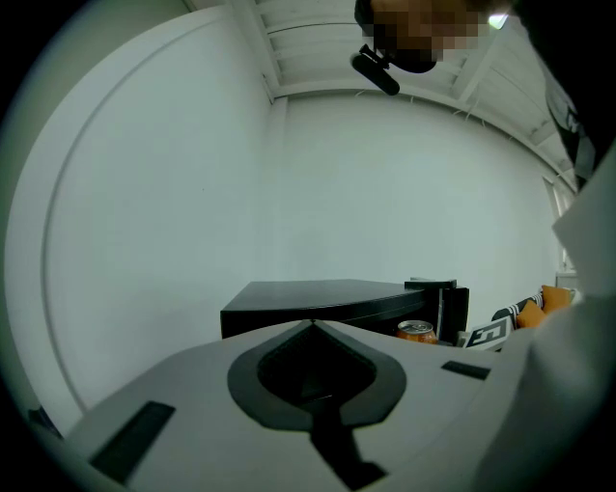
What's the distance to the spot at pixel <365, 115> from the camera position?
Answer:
101.6 cm
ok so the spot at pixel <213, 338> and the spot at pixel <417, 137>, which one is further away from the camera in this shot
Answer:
the spot at pixel <417, 137>
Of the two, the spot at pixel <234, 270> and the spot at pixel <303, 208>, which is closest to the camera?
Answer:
the spot at pixel <234, 270>
